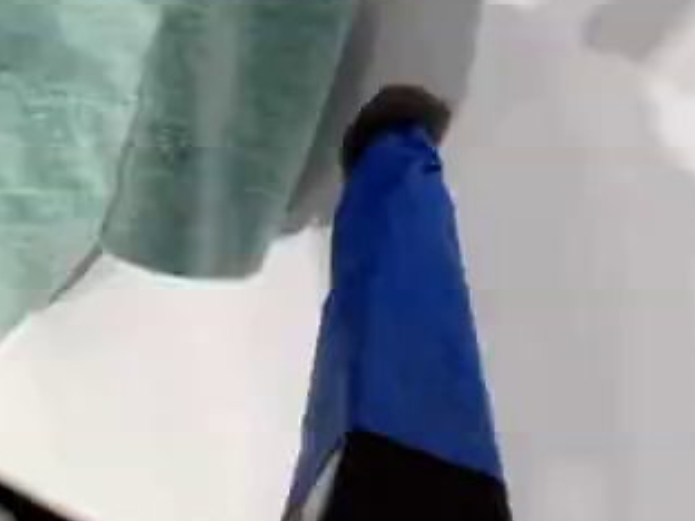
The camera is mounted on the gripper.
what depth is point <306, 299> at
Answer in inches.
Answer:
11.1 inches
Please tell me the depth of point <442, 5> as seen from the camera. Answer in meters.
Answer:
0.254 meters
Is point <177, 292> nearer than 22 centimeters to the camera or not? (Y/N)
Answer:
N
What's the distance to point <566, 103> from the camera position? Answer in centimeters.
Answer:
24.4 centimeters
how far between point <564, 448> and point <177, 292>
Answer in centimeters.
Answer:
11.2 centimeters
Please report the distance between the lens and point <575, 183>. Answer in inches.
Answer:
9.7 inches
